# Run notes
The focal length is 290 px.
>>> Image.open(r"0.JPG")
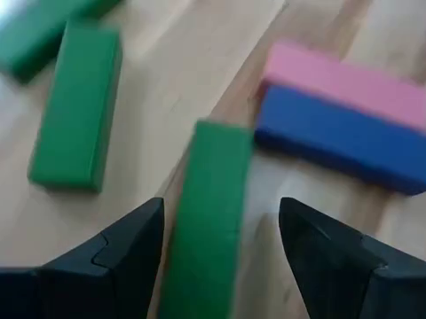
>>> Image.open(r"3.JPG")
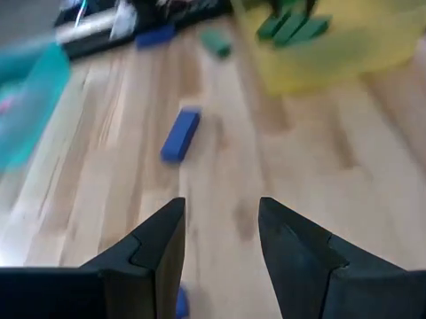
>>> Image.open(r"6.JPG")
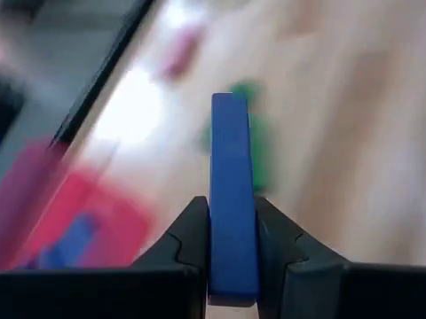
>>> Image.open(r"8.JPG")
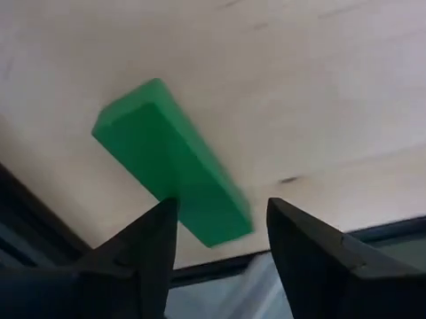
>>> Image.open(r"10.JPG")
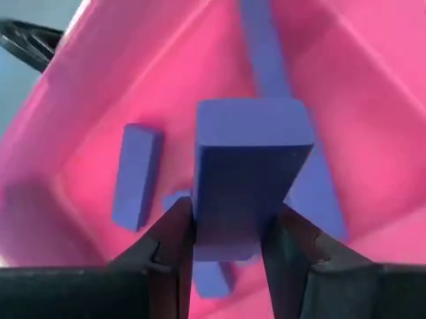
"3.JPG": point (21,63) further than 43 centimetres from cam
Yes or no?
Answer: Yes
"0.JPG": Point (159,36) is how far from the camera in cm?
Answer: 14.6 centimetres
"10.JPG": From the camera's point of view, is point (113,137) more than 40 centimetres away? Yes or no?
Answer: No
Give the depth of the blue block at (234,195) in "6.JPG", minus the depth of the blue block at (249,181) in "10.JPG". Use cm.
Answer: 2.2 centimetres
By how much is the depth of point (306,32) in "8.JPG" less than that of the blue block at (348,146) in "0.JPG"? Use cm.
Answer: 2.8 centimetres
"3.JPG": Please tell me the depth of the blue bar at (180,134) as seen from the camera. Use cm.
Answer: 33.7 centimetres
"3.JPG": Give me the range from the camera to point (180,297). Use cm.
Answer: 22.7 centimetres
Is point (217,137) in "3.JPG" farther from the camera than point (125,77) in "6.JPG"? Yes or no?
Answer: No
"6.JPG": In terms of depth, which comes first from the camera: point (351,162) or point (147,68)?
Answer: Point (351,162)
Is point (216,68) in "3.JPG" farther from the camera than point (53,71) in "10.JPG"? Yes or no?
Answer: Yes
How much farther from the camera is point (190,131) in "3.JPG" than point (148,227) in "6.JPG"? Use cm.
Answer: 5.7 centimetres
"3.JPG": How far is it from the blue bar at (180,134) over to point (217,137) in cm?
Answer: 4.3 centimetres
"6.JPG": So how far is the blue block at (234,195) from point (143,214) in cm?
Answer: 22.4 centimetres
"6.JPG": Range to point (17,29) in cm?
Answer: 267.3 centimetres
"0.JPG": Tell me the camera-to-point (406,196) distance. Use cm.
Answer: 13.0 centimetres
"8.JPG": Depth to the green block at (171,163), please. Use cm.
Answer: 10.5 centimetres
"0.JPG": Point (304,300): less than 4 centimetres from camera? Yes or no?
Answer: No
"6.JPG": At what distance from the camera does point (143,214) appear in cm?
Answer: 29.4 centimetres
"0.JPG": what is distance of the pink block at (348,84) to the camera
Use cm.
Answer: 13.1 centimetres
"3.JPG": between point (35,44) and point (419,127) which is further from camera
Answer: Point (35,44)
